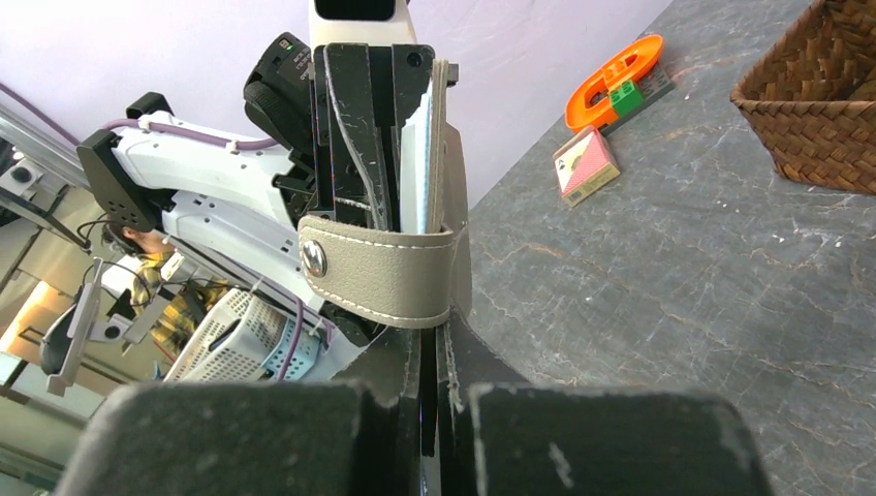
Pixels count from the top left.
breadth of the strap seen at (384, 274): 2.1 centimetres
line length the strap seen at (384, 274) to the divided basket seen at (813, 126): 28.9 centimetres
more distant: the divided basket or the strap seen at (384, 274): the divided basket
